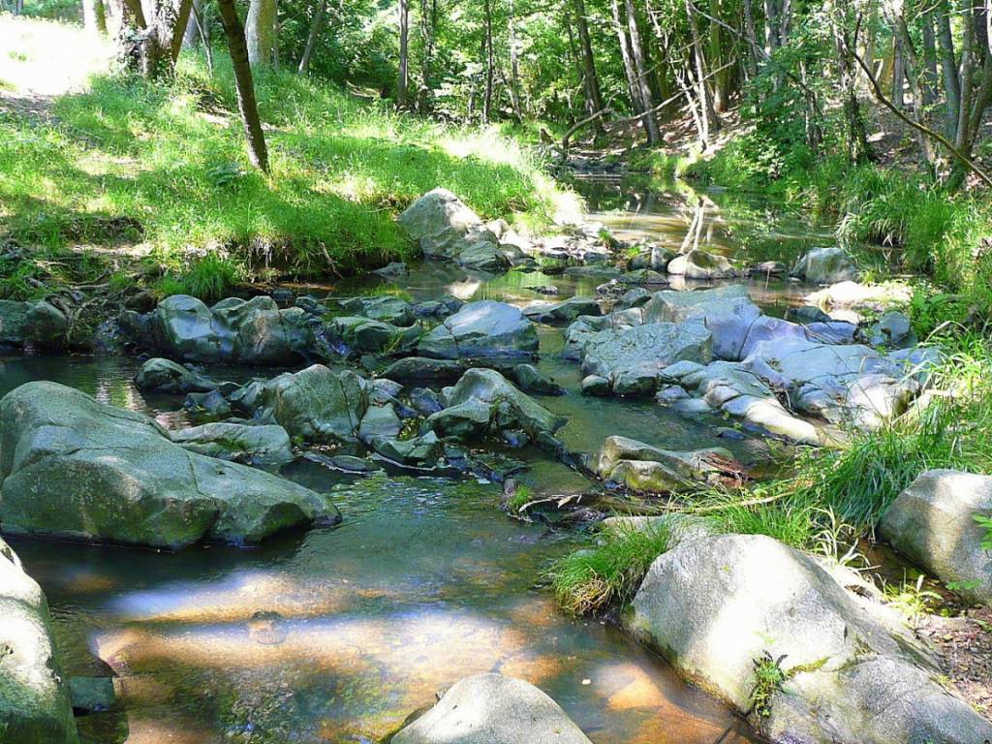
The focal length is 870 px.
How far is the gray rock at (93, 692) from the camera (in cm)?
299.2
